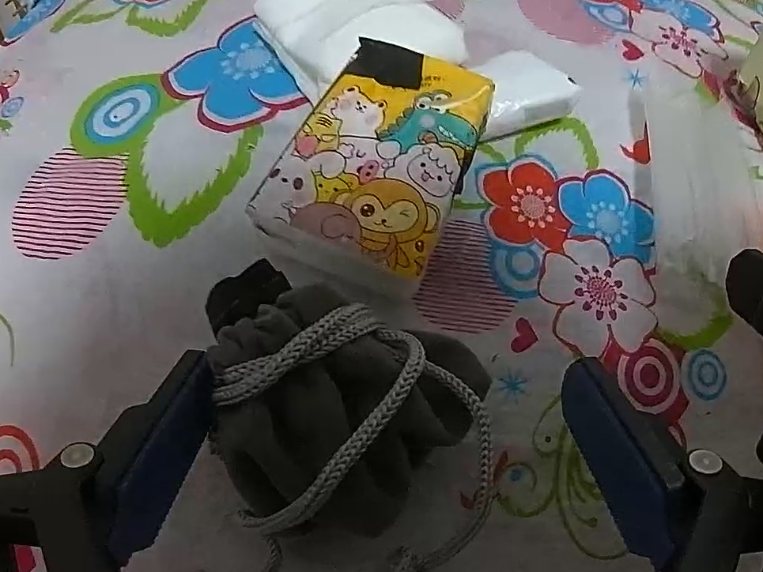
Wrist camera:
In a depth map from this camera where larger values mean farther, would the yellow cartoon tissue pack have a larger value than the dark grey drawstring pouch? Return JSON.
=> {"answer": "yes"}
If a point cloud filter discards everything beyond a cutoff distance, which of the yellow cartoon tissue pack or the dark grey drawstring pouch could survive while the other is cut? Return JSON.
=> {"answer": "the dark grey drawstring pouch"}
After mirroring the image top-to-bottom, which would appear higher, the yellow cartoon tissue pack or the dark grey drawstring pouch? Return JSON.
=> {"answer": "the dark grey drawstring pouch"}
